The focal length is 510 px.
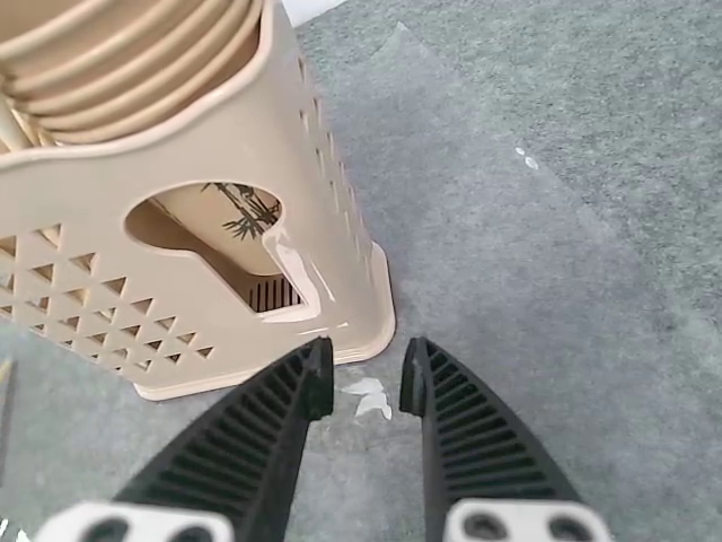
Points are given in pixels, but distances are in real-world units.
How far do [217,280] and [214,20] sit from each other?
90 mm

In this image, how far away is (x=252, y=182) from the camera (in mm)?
149

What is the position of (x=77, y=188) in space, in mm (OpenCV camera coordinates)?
(-80, -23, 139)

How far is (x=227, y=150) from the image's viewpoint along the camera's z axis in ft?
0.448

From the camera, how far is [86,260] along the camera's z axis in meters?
0.170

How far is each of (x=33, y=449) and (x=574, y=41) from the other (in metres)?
0.416

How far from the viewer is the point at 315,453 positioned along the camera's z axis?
0.776 feet

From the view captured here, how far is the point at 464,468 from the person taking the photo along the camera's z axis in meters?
0.089

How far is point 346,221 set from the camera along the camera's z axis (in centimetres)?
20.0

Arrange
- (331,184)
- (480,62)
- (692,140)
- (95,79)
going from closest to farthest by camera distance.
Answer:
(95,79) → (331,184) → (692,140) → (480,62)

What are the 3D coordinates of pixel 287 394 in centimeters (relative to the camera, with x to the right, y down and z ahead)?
(-1.8, 2.6, 10.9)

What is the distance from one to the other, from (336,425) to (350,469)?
0.071 feet

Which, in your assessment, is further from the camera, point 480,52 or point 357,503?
point 480,52

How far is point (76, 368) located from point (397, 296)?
19.8 centimetres

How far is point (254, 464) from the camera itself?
8.8 cm

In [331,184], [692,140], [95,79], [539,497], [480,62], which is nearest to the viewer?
[539,497]

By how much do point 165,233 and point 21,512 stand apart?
0.646ft

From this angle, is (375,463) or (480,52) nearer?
(375,463)

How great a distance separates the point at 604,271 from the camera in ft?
0.814

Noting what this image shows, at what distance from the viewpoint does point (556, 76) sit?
331mm

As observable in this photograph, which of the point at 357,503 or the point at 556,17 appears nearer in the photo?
the point at 357,503

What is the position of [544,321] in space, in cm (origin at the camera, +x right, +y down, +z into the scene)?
(8.2, 2.4, 24.2)

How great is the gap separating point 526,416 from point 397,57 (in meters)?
0.286
